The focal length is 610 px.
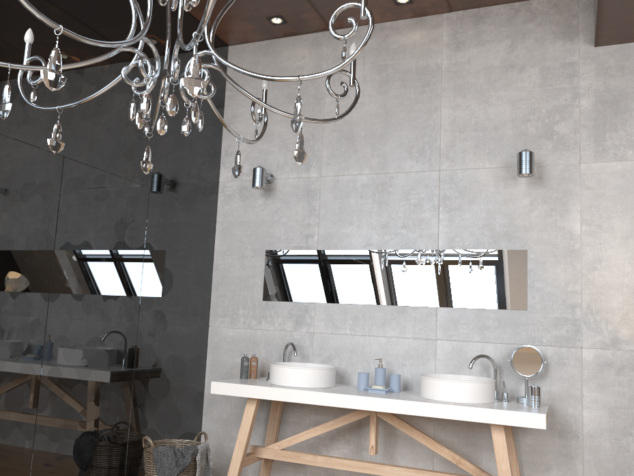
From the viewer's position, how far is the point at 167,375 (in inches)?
162

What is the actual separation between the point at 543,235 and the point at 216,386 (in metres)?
2.27

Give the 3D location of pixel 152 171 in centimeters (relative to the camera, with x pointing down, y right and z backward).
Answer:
(-44, -109, -399)

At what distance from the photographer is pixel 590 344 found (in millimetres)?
3606

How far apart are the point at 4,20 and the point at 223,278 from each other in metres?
2.31

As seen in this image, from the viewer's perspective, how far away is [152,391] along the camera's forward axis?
3.97 m

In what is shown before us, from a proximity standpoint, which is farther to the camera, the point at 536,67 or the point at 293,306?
the point at 293,306

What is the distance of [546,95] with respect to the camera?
3913 millimetres

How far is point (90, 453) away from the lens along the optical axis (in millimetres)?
3443

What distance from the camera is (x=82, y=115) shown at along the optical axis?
3.42 meters

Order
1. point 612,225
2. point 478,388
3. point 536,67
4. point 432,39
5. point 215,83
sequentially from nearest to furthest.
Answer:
point 478,388
point 612,225
point 536,67
point 432,39
point 215,83

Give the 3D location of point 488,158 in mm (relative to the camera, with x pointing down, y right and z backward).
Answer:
(-520, 1129, -3995)

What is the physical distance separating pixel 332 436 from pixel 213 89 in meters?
2.72

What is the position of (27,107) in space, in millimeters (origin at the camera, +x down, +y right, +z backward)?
(-663, -1472, -3062)

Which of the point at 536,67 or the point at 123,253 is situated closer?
the point at 123,253

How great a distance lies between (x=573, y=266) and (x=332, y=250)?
5.18 ft

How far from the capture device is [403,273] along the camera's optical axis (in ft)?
13.4

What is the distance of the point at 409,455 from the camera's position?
12.8 feet

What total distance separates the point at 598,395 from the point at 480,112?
1910 millimetres

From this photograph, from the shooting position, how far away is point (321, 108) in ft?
14.8

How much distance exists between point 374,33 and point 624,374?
2809 mm

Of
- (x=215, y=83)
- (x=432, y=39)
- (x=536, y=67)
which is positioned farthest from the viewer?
(x=215, y=83)
